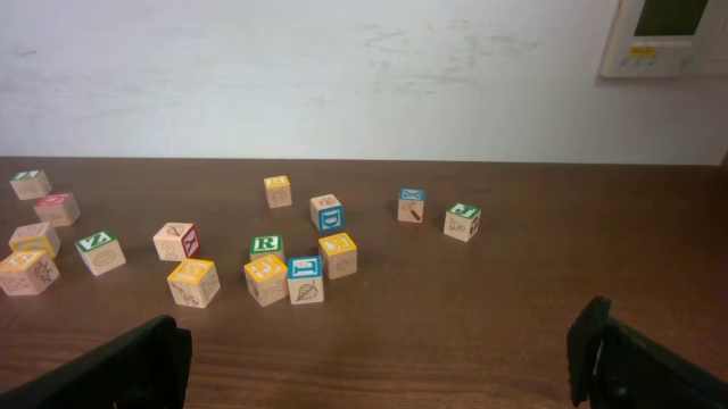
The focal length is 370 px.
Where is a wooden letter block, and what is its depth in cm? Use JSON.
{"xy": [29, 270], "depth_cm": 34.4}
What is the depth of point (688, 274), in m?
0.377
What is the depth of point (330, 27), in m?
0.548
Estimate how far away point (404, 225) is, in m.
0.460
